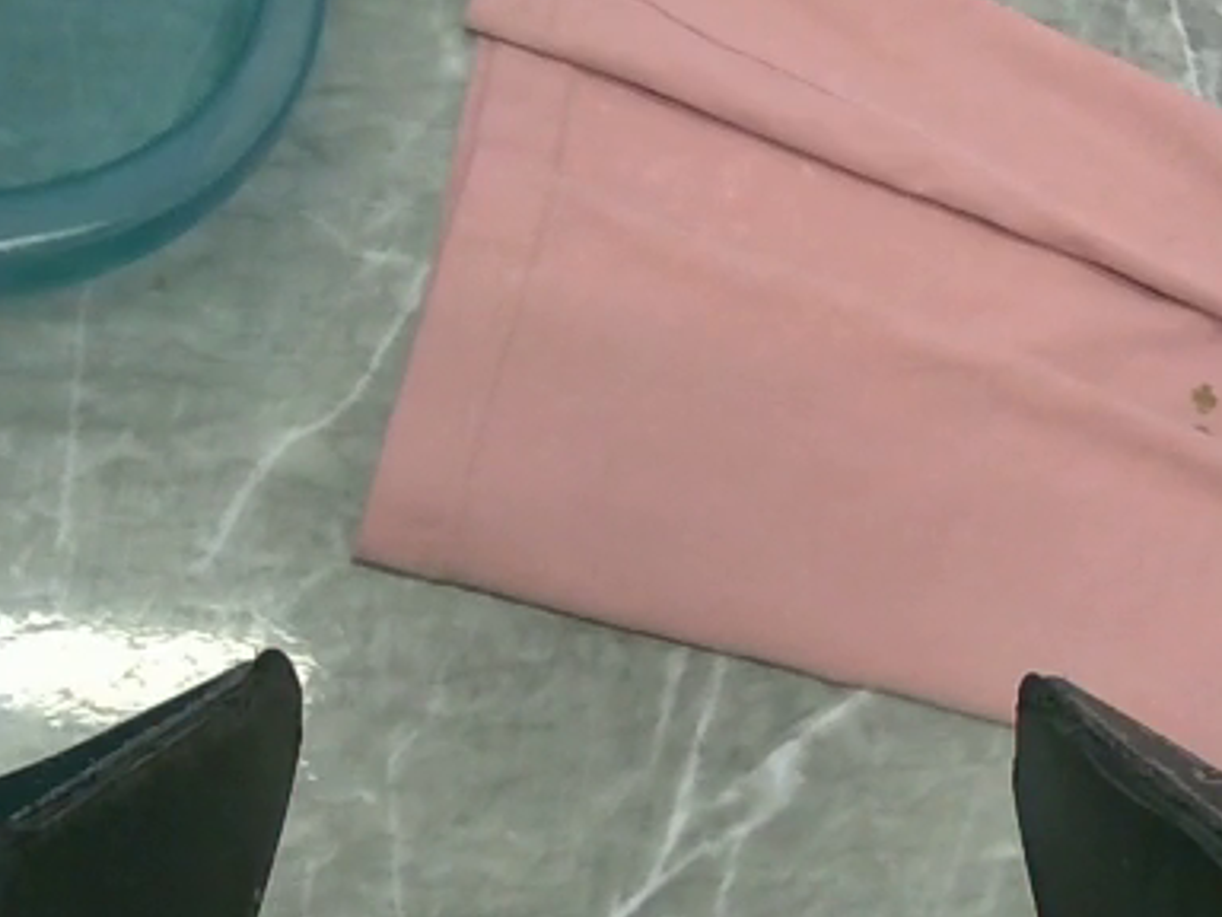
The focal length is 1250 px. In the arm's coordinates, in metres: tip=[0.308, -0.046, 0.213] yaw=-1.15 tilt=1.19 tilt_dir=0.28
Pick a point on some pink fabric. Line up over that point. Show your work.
Pink fabric: at (879, 342)
Spot straight below the gripper: (421, 810)
Offset right in the picture ≈ 0.134 m
Offset up in the picture ≈ 0.154 m
Picture right, in the arm's axes = (cos(yaw), sin(yaw)) = (cos(-1.15), sin(-1.15)) = (0.408, -0.913)
Picture up, in the arm's axes = (-sin(yaw), cos(yaw)) = (0.913, 0.408)
Move = offset right · picture right + offset up · picture up = 0.134 · (0.408, -0.913) + 0.154 · (0.913, 0.408) = (0.195, -0.060) m
Goal = tip + move = (0.308, -0.046) + (0.195, -0.060) = (0.503, -0.106) m
Length of the move = √(0.195² + (-0.060)²) = 0.204 m
Lined up before moving (within 0.02 m)? 0.204 ≥ 0.02, so no
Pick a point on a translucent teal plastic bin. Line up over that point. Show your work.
Translucent teal plastic bin: at (1, 14)
Spot straight below the gripper: (421, 810)
Offset right in the picture ≈ -0.132 m
Offset up in the picture ≈ 0.207 m
Picture right, in the arm's axes = (cos(yaw), sin(yaw)) = (cos(-1.15), sin(-1.15)) = (0.408, -0.913)
Picture up, in the arm's axes = (-sin(yaw), cos(yaw)) = (0.913, 0.408)
Move = offset right · picture right + offset up · picture up = -0.132 · (0.408, -0.913) + 0.207 · (0.913, 0.408) = (0.135, 0.205) m
Goal = tip + move = (0.308, -0.046) + (0.135, 0.205) = (0.443, 0.159) m
Length of the move = √(0.135² + 0.205²) = 0.245 m
Lined up before moving (within 0.02 m)? 0.245 ≥ 0.02, so no
